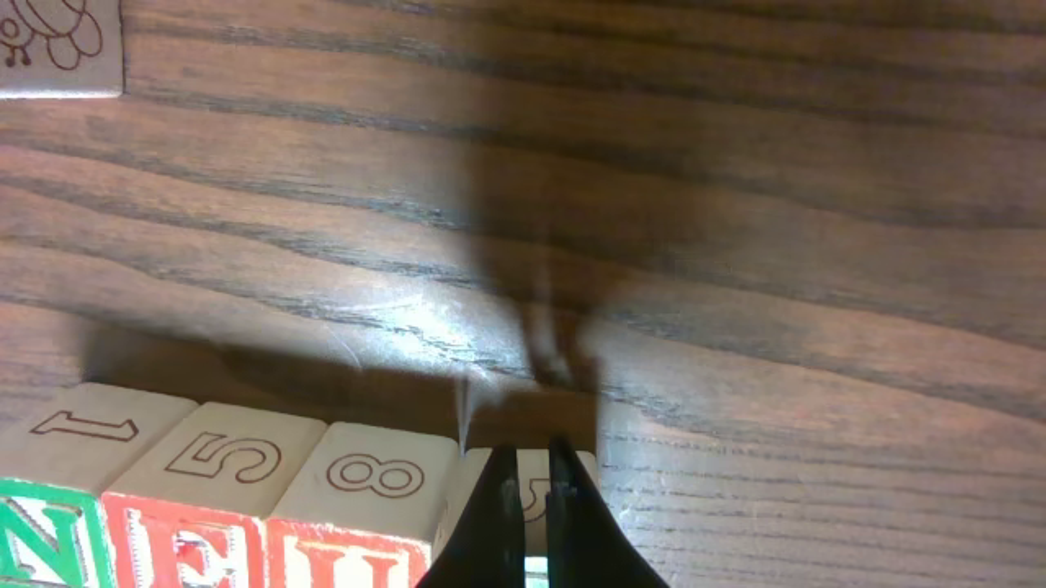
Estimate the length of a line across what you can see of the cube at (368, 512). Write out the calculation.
Actual span ~ 2.9 cm
Edge pixels: (281, 500), (437, 523)
Span in pixels = sqrt((437 - 281)**2 + (523 - 500)**2) = 158 px
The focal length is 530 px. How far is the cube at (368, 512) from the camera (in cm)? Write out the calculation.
Depth = focal length * actual span / span in pixels = 530 * 2.9 / 158 = 9.7 cm
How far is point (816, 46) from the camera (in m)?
0.089
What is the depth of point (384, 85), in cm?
9.5
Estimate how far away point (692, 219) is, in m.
0.100
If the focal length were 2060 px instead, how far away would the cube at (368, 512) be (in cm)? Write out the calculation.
Depth = focal length * actual span / span in pixels = 2060 * 2.9 / 158 = 37.8 cm
